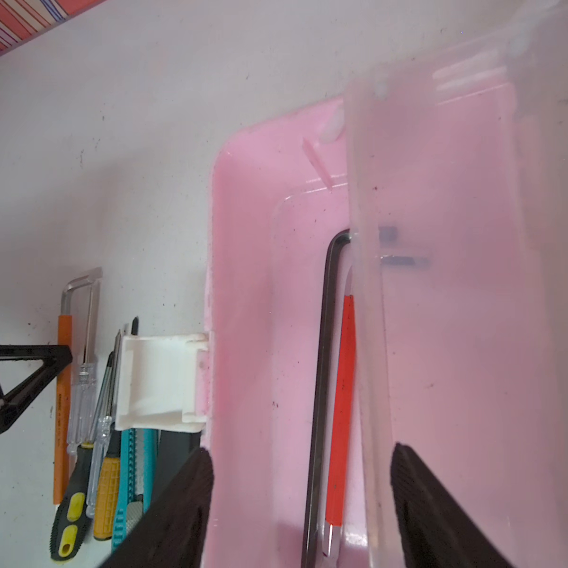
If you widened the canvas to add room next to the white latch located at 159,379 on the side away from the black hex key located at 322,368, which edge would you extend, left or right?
left

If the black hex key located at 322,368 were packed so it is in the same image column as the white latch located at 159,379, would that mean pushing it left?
yes

